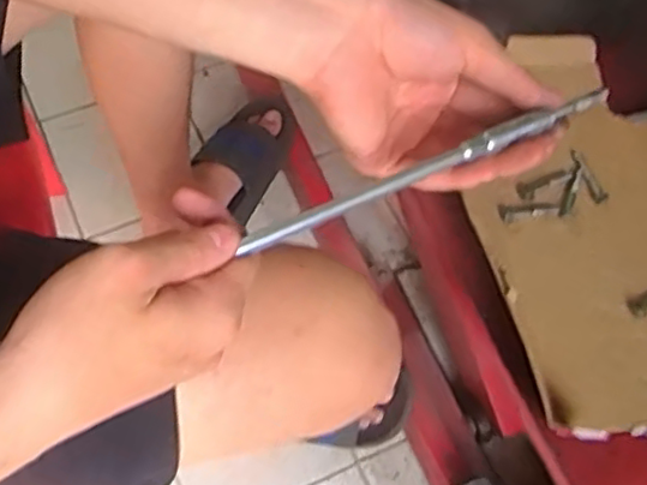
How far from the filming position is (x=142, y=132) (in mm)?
751

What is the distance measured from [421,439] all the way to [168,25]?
0.604 meters

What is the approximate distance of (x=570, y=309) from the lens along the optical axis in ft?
1.518

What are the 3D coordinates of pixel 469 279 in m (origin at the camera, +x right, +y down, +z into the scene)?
(0.088, 0.022, 0.457)

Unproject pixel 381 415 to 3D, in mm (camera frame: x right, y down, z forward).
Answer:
(63, 191, 830)

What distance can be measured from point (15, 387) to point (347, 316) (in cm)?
19.4

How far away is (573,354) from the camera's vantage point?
450mm

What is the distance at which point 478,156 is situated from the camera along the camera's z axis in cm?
35.2

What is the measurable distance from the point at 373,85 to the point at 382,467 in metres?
0.609

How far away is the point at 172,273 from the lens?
0.940 ft

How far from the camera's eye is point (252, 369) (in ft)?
1.245

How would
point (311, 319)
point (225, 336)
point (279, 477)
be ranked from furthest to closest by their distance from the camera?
1. point (279, 477)
2. point (311, 319)
3. point (225, 336)

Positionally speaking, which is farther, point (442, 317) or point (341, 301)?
point (442, 317)

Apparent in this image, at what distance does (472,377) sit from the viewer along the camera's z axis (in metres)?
0.829

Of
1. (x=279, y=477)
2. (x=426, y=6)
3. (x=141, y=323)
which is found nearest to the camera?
(x=141, y=323)

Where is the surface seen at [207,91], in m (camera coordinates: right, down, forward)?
(-0.167, -0.217, 1.071)

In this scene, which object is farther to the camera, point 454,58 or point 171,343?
point 454,58

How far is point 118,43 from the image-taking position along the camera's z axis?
713 millimetres

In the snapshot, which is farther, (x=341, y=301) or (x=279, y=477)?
(x=279, y=477)

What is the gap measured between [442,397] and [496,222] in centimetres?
40.8

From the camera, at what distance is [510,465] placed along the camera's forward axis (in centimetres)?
90.4

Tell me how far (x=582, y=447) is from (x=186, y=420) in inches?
8.52

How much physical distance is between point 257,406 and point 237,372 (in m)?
0.021
